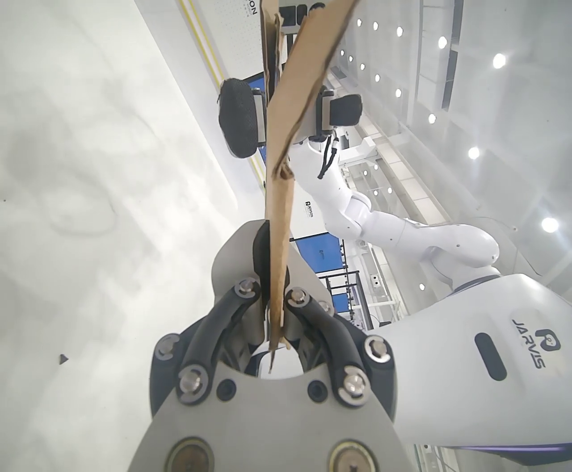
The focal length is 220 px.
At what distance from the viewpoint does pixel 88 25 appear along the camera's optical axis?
23.8 cm

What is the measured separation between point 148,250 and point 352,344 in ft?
0.959

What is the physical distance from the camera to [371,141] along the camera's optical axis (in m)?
5.884

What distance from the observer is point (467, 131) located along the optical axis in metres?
3.844

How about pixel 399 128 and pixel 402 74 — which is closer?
pixel 402 74

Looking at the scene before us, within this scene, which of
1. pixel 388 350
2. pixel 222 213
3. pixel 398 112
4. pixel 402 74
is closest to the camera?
pixel 388 350

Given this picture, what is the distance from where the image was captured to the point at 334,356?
6.5cm

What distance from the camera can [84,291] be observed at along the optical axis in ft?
0.647

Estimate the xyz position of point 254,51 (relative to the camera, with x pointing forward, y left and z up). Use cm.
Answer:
(222.0, 20.3, 203.6)

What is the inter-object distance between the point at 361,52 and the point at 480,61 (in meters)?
3.774

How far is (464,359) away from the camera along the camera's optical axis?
0.315 meters

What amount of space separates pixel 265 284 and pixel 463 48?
5.723 metres

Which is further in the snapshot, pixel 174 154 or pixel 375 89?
pixel 375 89

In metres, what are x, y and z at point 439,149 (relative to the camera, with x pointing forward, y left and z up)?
(4.622, -3.743, 2.038)

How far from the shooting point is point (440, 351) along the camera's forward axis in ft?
1.129

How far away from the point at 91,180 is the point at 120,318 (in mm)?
154

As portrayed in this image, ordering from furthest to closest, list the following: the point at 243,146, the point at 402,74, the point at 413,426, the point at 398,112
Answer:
the point at 398,112 → the point at 402,74 → the point at 413,426 → the point at 243,146

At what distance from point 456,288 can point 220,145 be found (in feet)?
7.541

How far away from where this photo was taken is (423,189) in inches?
203.11

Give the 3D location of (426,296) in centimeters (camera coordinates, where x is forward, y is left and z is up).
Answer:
(479.4, -353.0, -130.0)

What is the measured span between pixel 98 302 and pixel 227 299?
0.205 metres

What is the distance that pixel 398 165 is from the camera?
5589mm

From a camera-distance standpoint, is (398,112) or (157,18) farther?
(398,112)
